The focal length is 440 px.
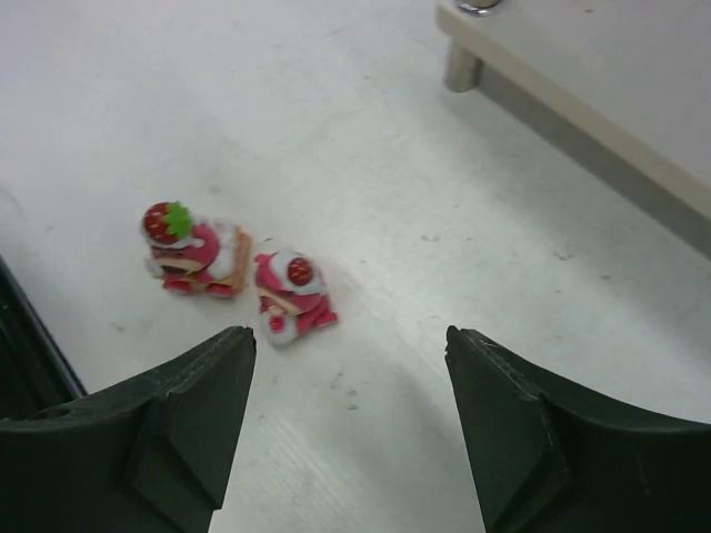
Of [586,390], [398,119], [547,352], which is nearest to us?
[586,390]

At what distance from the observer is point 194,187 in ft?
0.958

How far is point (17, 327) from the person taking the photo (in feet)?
0.897

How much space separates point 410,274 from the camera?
261 mm

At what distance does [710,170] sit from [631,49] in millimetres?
73

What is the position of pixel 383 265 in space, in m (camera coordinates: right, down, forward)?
(0.018, 0.000, 0.264)

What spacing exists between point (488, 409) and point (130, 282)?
0.243 metres

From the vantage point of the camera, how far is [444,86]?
0.297 m

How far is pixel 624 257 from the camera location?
0.252m

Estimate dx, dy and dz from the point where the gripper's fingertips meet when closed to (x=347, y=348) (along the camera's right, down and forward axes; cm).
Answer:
(-0.1, 2.9, 10.3)

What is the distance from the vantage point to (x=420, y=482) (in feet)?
0.750

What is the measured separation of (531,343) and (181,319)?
0.676ft

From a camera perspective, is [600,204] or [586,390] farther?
[600,204]

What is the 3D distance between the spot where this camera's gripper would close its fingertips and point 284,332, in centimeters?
9.4

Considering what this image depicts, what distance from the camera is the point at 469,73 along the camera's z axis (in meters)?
0.278

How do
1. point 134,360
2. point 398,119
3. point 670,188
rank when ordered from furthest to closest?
point 398,119
point 134,360
point 670,188

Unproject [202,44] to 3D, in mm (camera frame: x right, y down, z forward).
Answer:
(-114, -166, 327)

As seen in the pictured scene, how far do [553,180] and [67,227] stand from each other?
0.320 metres

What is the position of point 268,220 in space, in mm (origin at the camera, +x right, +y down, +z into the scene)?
(-54, -29, 280)

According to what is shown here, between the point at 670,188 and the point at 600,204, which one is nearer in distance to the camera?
the point at 670,188

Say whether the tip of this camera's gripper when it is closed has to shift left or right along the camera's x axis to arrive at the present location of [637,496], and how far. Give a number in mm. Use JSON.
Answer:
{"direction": "right", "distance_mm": 39}

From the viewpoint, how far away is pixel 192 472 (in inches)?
3.78

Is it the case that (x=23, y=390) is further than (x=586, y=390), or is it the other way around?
(x=23, y=390)

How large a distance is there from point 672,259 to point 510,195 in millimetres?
98

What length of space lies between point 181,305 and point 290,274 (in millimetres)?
102

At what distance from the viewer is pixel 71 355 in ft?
0.875

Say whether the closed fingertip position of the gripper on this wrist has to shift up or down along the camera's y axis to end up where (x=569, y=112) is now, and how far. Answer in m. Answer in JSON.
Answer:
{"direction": "up", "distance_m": 0.097}
